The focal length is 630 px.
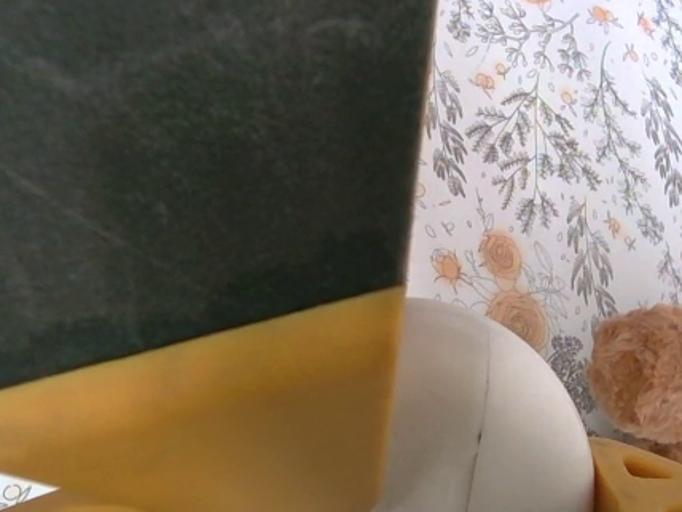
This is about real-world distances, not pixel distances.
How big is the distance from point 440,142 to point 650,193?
6.72 inches

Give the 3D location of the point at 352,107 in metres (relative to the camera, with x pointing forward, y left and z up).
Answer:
(0.039, -0.001, 0.009)

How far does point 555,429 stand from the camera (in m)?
0.075

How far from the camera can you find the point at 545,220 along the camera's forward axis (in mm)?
392

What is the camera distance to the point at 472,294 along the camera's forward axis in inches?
14.11

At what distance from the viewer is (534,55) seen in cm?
43.0

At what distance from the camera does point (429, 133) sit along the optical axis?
379mm

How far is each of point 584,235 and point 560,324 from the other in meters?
0.066

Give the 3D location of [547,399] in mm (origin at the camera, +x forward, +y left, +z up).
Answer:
(76, -26, -18)

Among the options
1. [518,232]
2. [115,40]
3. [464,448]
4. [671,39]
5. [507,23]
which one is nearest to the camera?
[115,40]

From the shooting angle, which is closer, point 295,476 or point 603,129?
point 295,476

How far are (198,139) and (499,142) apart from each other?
379mm

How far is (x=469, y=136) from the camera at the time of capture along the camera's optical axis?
39.0cm

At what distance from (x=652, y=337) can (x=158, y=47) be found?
0.279 meters

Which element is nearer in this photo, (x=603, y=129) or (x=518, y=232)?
(x=518, y=232)

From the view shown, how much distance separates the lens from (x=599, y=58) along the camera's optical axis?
0.453 meters

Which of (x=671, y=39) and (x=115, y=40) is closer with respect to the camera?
(x=115, y=40)

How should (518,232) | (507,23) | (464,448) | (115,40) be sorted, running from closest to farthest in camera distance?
(115,40) → (464,448) → (518,232) → (507,23)

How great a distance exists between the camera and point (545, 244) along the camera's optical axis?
1.267 feet

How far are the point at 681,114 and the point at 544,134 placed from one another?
0.472 feet

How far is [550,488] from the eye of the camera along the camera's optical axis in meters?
0.072

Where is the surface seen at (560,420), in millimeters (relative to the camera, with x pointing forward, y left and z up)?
(76, -27, -20)

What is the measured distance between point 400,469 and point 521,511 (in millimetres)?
15
